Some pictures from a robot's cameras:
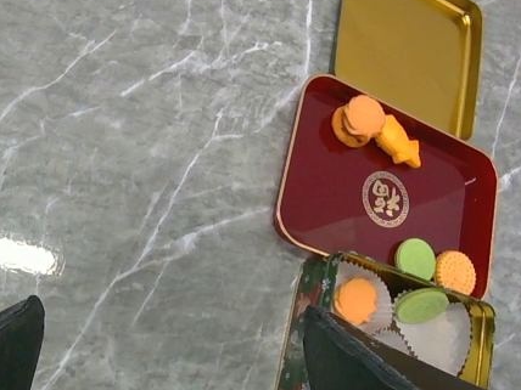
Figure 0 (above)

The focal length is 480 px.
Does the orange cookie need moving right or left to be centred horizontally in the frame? left
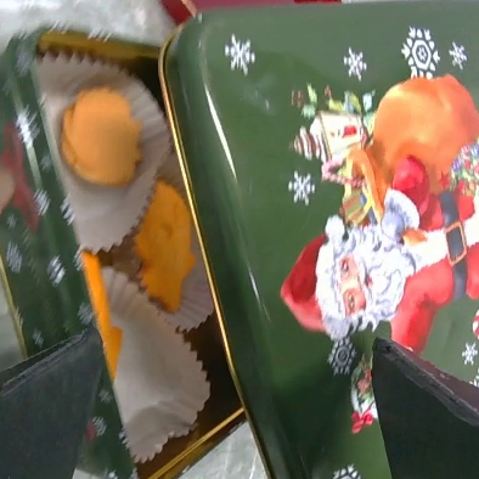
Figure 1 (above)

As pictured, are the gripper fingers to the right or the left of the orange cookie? right
